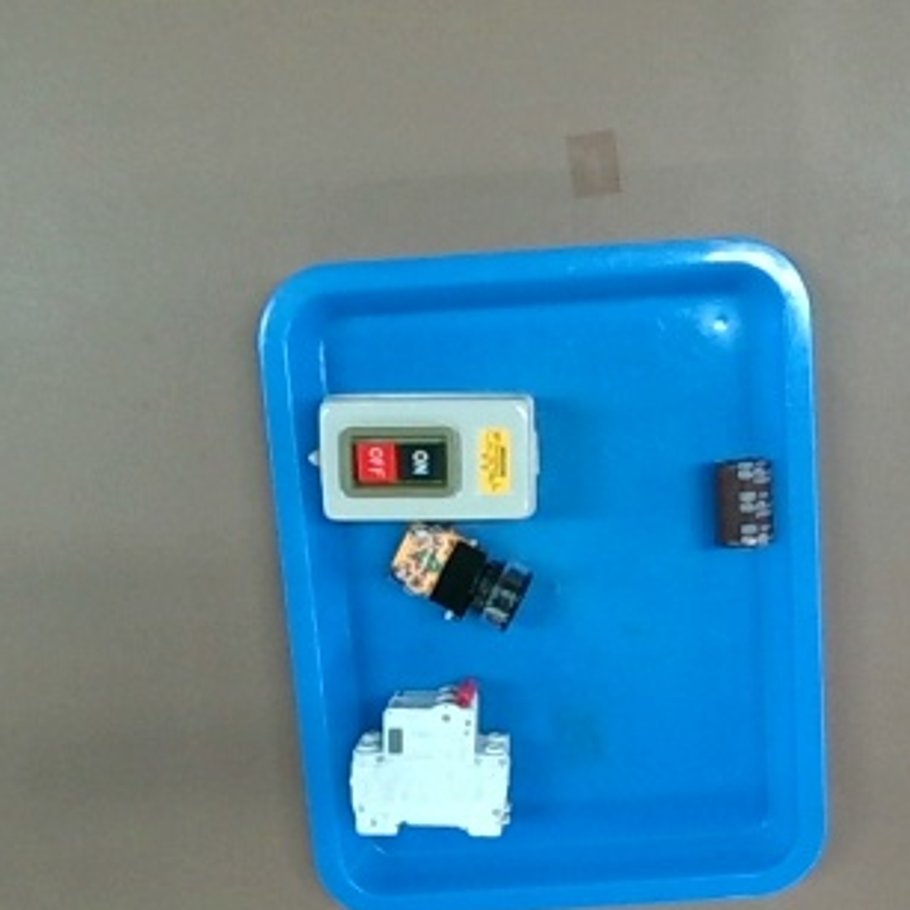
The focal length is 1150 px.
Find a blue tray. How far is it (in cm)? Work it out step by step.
Pixel: (656, 674)
Opposite edges: (529, 254), (572, 904)
Size in the image = sqrt((572 - 529)**2 + (904 - 254)**2) = 651 px
Physical size ~ 32.6 cm
Depth = focal length * physical size / size in the image = 1150 * 32.6 / 651 = 57.6 cm
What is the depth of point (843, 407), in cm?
57.7
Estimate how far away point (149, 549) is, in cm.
58.6
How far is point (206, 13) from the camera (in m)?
0.540
